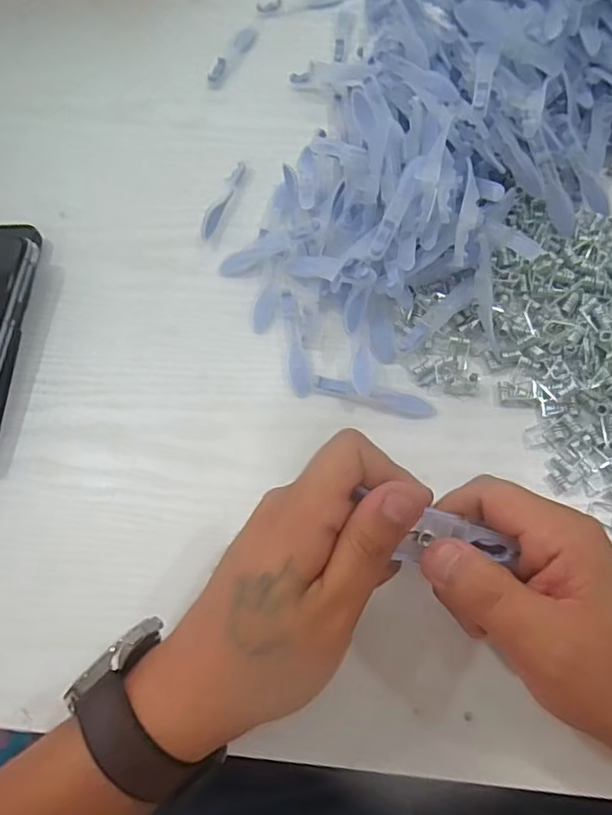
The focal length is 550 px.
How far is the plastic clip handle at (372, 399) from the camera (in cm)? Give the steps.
Opposite edges: (314, 380), (435, 413)
Physical size ≈ 7.8 cm
Apparent size = √((435 - 314)² + (413 - 380)²) = 125 px
Depth = focal length · physical size / apparent size = 550 · 7.8 / 125 = 34.3 cm
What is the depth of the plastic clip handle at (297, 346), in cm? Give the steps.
Opposite edges: (287, 292), (304, 396)
Physical size ≈ 7.0 cm
Apparent size = √((304 - 287)² + (396 - 292)²) = 105 px
Depth = focal length · physical size / apparent size = 550 · 7.0 / 105 = 36.7 cm
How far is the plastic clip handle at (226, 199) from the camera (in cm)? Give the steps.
Opposite edges: (244, 162), (201, 239)
Physical size ≈ 6.5 cm
Apparent size = √((244 - 201)² + (239 - 162)²) = 88 px
Depth = focal length · physical size / apparent size = 550 · 6.5 / 88 = 40.6 cm
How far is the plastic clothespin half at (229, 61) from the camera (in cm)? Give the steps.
Opposite edges: (254, 28), (208, 86)
Physical size ≈ 6.4 cm
Apparent size = √((254 - 208)² + (86 - 28)²) = 74 px
Depth = focal length · physical size / apparent size = 550 · 6.4 / 74 = 47.6 cm
